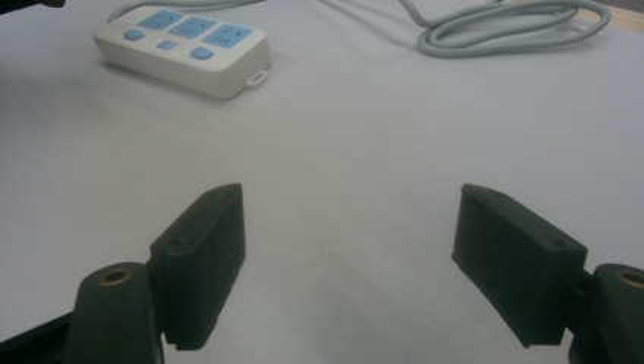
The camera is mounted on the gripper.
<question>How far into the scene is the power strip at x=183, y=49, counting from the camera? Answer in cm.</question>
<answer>27.0 centimetres</answer>
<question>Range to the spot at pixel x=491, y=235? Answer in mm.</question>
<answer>86 millimetres</answer>
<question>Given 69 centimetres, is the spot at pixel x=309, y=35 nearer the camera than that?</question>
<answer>yep</answer>
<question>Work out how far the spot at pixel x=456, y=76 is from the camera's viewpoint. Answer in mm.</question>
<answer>270 millimetres</answer>
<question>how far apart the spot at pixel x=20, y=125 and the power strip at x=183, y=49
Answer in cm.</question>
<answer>14.4 centimetres</answer>
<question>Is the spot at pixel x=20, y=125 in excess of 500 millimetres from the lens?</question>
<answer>nope</answer>
